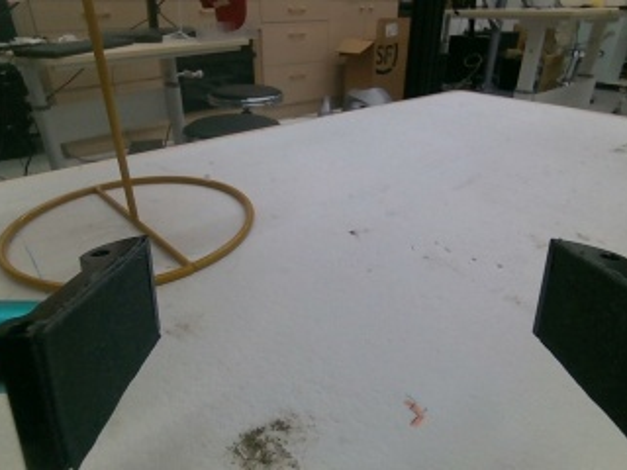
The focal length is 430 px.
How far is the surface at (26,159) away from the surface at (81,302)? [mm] 2751 mm
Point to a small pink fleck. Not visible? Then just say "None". (418,412)
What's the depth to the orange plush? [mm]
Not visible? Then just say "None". None
